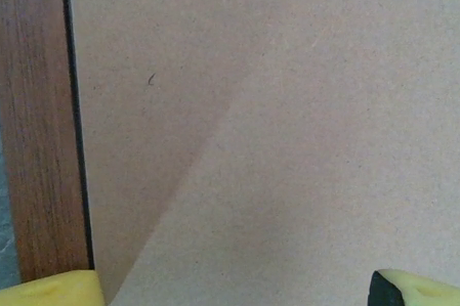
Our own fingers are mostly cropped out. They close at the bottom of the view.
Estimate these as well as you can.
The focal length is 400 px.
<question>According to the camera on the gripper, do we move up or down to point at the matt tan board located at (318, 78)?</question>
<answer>Up.</answer>
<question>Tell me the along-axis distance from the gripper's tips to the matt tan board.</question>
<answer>About 1.5 in.</answer>
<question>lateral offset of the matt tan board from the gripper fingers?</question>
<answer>Right: 0.9 in.</answer>
